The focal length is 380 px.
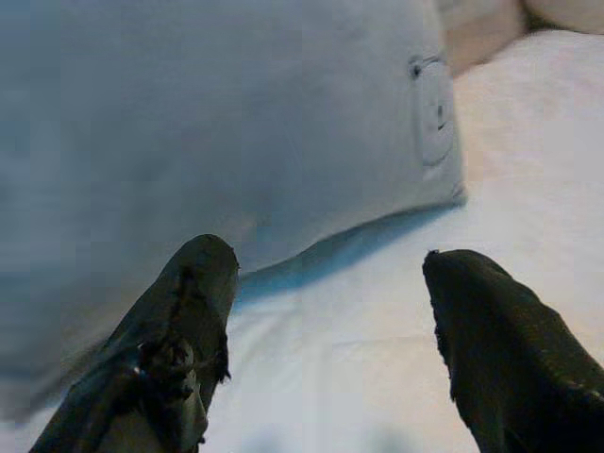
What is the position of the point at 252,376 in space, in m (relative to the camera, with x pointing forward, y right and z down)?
(0.238, -0.029, 0.095)

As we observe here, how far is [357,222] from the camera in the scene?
0.307m

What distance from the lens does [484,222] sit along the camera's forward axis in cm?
34.4

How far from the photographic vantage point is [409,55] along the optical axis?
0.814 ft

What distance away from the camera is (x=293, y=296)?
11.26 inches

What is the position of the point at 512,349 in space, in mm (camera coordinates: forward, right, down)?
(64, 36, 21)

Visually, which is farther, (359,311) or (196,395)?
(359,311)

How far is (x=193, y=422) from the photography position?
67mm

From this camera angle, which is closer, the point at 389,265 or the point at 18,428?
the point at 18,428

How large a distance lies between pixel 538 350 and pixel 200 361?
5.7 centimetres

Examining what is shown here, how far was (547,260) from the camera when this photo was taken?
303 mm

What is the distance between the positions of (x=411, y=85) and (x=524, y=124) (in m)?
0.334

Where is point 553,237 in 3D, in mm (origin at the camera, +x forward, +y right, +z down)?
(325, 217, 12)

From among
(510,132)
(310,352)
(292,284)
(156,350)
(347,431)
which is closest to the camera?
(156,350)

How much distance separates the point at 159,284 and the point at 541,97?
66.1 cm

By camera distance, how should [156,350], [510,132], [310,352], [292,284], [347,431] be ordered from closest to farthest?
[156,350], [347,431], [310,352], [292,284], [510,132]

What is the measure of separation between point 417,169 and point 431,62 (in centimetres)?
7.9

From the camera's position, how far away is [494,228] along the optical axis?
336mm

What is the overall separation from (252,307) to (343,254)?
0.087 meters

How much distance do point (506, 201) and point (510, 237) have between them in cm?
5.7

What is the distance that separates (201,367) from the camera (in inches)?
2.73

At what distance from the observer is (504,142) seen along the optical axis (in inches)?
18.41

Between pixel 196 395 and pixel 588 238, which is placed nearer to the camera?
pixel 196 395
